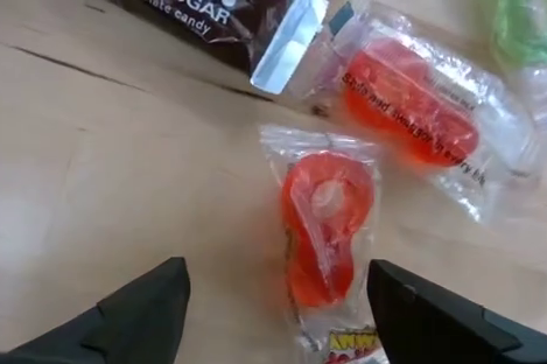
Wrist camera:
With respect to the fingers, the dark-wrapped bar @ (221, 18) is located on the left.
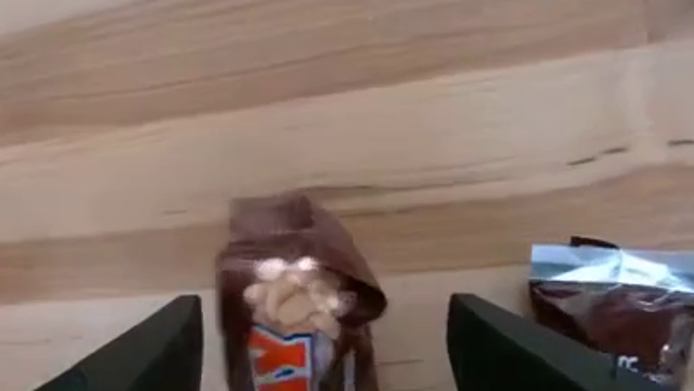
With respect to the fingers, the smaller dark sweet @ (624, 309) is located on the right.
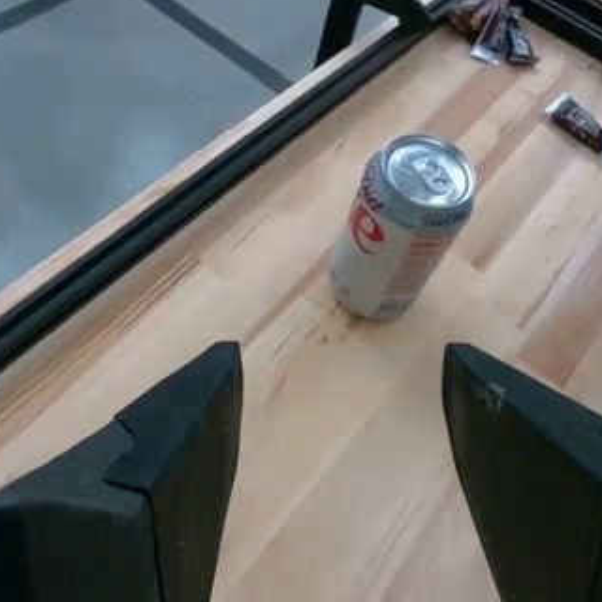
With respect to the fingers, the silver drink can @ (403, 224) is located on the right.
